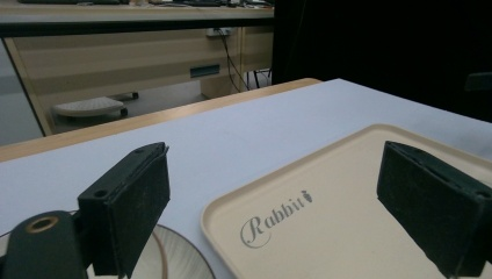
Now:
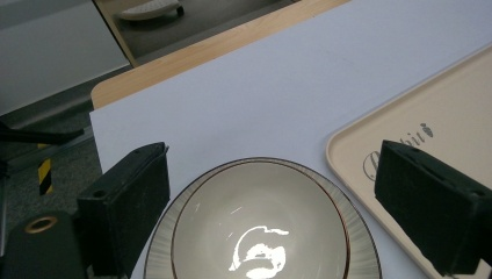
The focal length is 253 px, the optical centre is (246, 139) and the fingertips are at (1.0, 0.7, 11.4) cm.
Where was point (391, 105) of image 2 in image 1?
[275, 173]
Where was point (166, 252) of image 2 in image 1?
out of view
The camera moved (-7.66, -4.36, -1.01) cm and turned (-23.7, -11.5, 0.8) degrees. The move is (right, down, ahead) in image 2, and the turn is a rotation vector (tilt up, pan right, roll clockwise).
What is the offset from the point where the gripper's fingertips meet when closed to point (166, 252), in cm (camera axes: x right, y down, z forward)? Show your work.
In image 1: out of view, so can't triangulate
Depth ≈ 20.7 cm
Right of the camera = (x − centre x) × depth / focal length = (166 − 246) × 20.7 / 253 = -6.5 cm
Down from the camera = (y − centre y) × depth / focal length = (252 − 139) × 20.7 / 253 = 9.2 cm
From the fingertips = (right, down, depth) − fingertips = (-6.5, 9.2, 20.7) − (1.0, 0.7, 11.4) = (-7.5, 8.5, 9.3) cm
Between the fingers? no
